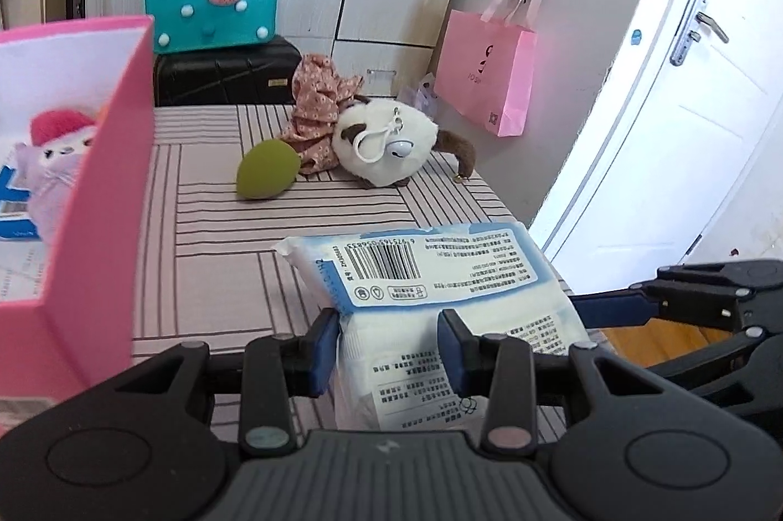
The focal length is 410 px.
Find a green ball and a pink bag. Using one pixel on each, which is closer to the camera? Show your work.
Green ball: pixel (267, 169), depth ≈ 28.9 cm
Pink bag: pixel (486, 64), depth ≈ 93.9 cm
Compare the depths: 28.9 < 93.9
Closer: green ball
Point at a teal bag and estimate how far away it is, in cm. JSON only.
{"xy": [203, 1], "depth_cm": 72.3}
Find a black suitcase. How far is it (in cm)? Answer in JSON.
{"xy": [240, 74], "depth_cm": 83.2}
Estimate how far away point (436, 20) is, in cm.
118.6
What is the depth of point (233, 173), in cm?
31.7
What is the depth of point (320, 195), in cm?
32.4
